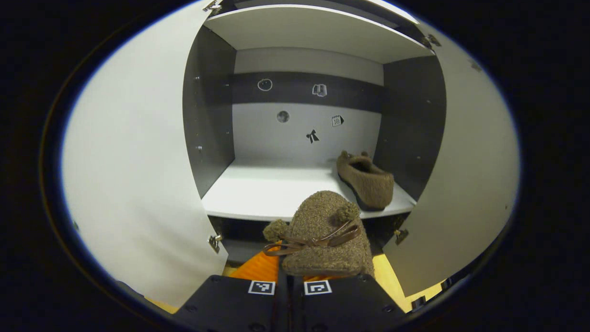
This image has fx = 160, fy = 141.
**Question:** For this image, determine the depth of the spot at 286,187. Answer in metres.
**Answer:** 0.351 metres

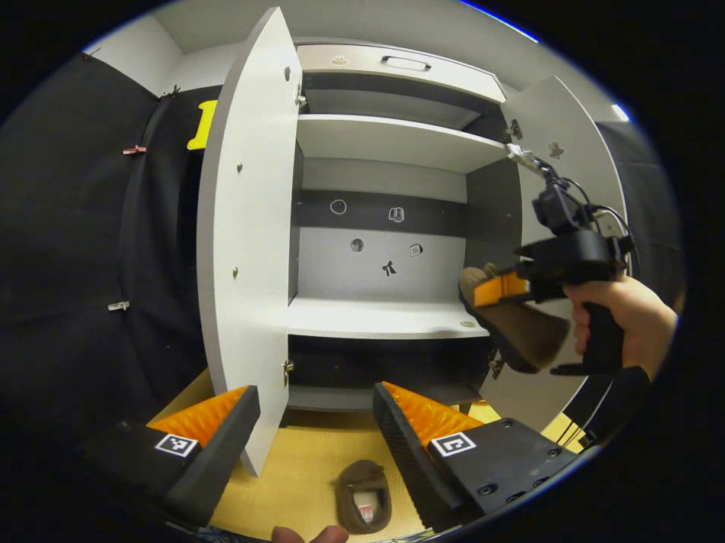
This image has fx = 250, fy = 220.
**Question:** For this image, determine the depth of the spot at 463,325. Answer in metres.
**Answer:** 0.482 metres

